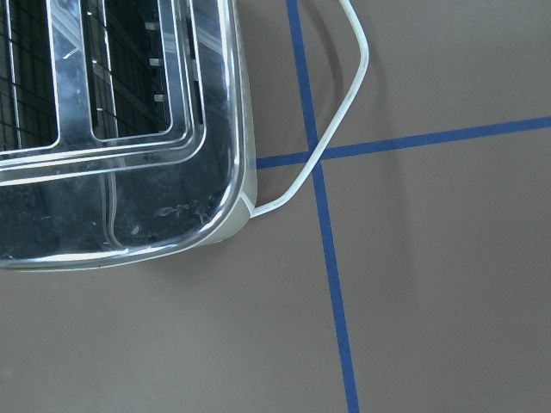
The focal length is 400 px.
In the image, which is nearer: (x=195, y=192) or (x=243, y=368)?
(x=195, y=192)

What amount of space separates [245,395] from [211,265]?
121mm

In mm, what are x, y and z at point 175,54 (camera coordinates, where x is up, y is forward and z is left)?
(72, 188, 47)

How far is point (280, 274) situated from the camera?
14.37 inches

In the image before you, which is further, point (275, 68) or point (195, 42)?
point (275, 68)

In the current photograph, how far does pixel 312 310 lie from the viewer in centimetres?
36.3

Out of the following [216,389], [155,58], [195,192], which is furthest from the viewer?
[216,389]

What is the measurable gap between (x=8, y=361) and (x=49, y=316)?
5.6 cm

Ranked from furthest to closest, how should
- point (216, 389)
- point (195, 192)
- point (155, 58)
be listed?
point (216, 389), point (155, 58), point (195, 192)

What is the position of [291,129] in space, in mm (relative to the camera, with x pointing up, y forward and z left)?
(73, 371, -15)

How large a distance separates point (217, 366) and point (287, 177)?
183 millimetres

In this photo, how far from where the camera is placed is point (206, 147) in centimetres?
18.5

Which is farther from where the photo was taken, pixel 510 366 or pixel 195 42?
pixel 510 366

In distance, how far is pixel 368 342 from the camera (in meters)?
0.362

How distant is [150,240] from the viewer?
0.184m

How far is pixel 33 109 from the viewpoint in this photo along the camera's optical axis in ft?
0.753

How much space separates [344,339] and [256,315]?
3.25 inches

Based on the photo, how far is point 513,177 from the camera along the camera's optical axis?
0.368 metres

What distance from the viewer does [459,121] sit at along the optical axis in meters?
0.371

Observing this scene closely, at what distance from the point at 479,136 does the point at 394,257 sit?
0.137 m

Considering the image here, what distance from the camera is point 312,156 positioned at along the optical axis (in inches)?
14.01

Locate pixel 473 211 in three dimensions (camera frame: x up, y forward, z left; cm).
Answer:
(-0.3, 36.7, -18.1)

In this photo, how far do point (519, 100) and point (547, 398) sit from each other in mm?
275
